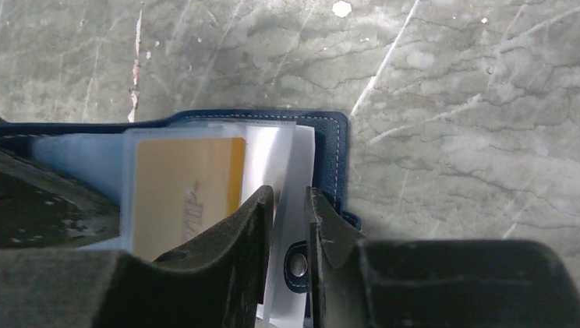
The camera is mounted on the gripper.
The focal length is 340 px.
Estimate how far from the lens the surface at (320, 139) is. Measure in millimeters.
150 millimetres

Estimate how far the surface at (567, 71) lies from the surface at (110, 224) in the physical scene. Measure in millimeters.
168 millimetres

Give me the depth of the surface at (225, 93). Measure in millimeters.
171 millimetres

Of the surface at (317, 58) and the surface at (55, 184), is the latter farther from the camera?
no

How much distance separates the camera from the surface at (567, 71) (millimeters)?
112 millimetres

